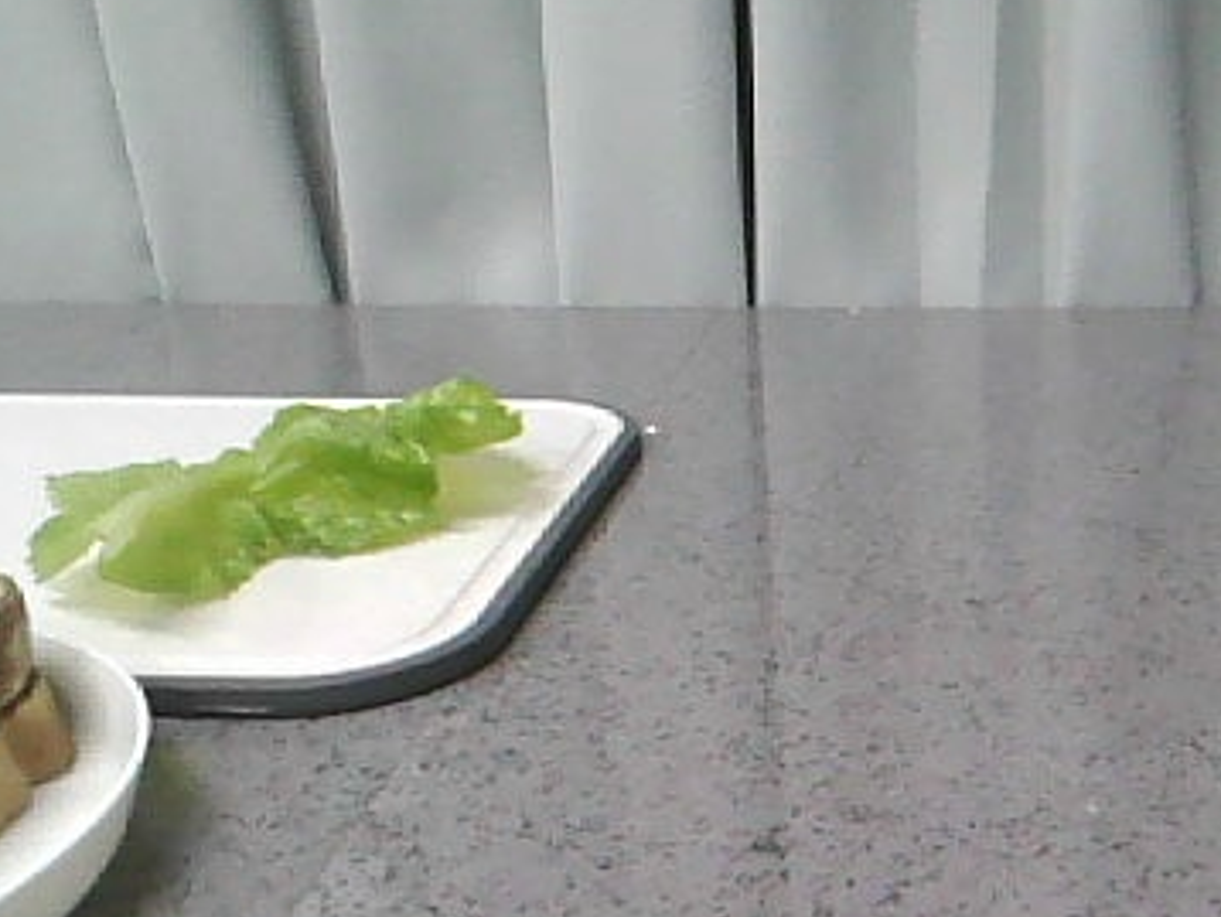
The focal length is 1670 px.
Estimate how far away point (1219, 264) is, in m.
0.75
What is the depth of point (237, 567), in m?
0.45
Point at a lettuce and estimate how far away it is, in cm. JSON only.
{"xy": [335, 478], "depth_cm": 47.6}
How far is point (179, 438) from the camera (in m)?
0.57
